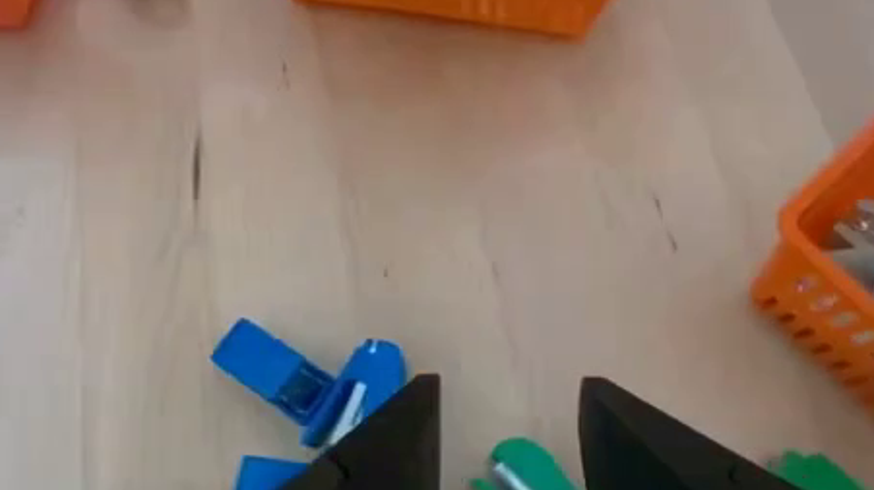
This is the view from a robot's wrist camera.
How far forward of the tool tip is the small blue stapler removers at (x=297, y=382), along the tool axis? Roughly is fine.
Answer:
Roughly 7cm.
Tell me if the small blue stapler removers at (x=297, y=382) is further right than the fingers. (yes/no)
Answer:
No.
